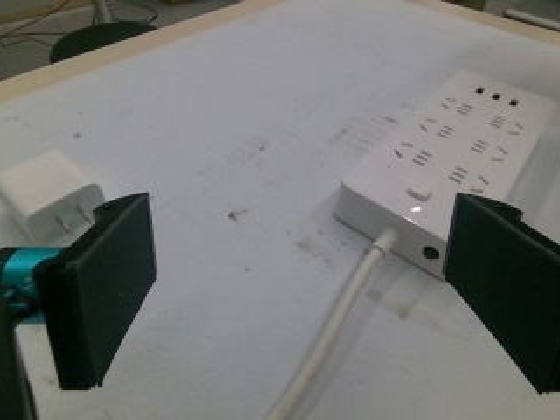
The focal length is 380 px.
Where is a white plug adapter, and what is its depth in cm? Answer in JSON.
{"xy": [48, 195], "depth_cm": 22.1}
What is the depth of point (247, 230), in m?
0.244
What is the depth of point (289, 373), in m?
0.181
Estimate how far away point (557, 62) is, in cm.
44.6
